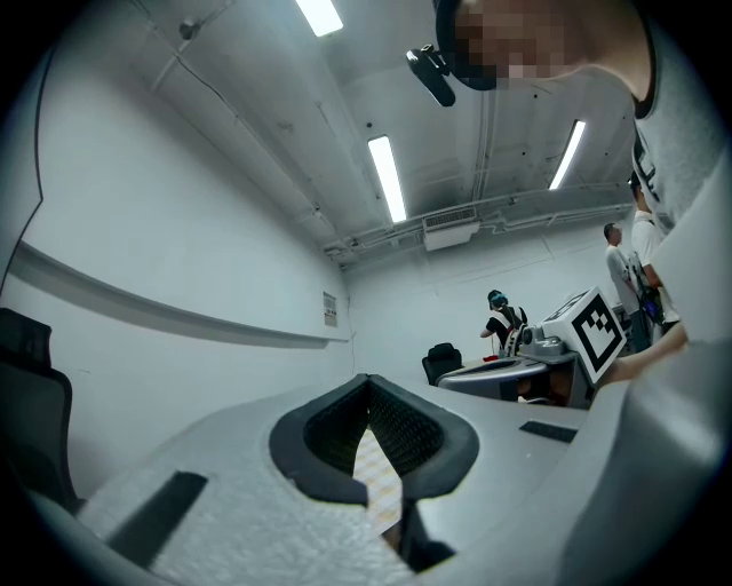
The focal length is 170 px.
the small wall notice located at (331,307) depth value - 285 cm
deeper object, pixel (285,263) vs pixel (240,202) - pixel (285,263)
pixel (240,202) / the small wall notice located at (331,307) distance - 198 cm
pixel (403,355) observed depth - 287 cm
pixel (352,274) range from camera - 363 cm
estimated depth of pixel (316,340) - 245 cm
